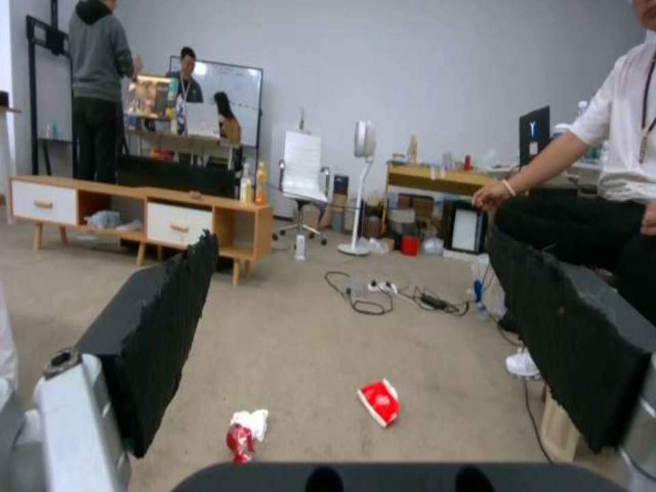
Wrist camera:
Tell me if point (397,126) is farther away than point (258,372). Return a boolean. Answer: true
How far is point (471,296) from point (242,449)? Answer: approximately 2.11 m
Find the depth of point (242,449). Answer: approximately 0.85 m
